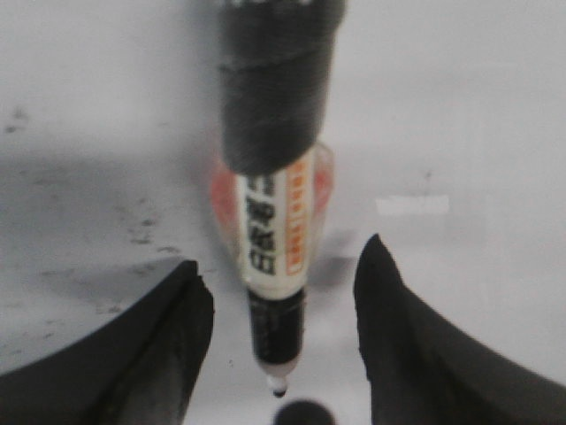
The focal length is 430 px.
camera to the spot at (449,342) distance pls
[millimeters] The spot at (449,342) lies at roughly 81 millimeters from the camera.
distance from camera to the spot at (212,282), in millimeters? In this image, the depth of the spot at (212,282) is roughly 137 millimeters.
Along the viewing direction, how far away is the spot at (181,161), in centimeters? The distance between the lens and the spot at (181,161) is 11.0 centimeters.
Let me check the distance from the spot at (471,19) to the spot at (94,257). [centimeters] The vector from the spot at (471,19) to the spot at (94,257) has a length of 11.7 centimeters.
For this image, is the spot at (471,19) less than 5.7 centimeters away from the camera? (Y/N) N
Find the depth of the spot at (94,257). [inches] The z-distance from the camera to the spot at (94,257) is 5.0 inches.
